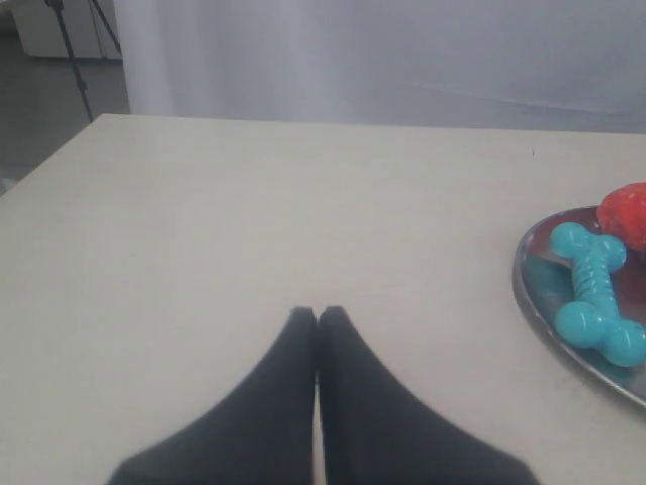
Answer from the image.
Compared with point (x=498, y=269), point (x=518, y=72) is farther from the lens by 45 centimetres.
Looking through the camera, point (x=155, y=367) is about 33 centimetres away.
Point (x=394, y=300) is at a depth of 39 centimetres.
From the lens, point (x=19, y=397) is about 32 centimetres away.
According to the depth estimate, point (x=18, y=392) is 32 centimetres from the camera.
